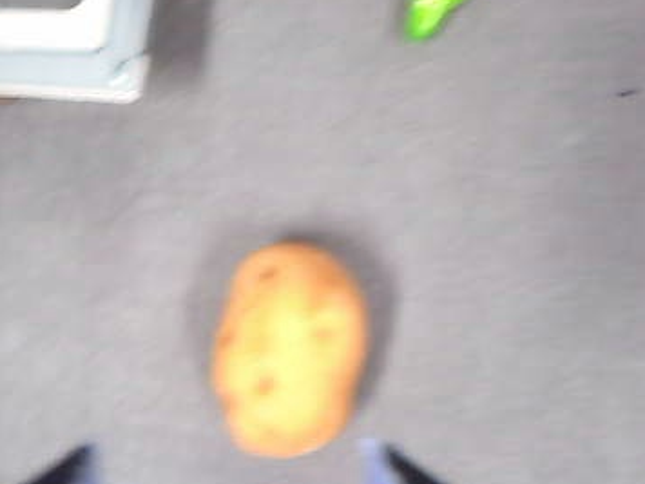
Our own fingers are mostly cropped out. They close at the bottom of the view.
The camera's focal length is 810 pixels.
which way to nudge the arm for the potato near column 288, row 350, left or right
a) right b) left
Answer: a)
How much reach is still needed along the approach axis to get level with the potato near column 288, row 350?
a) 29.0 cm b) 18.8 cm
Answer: b)
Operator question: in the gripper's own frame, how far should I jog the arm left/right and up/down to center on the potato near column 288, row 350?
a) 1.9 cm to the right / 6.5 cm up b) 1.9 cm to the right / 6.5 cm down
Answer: b)
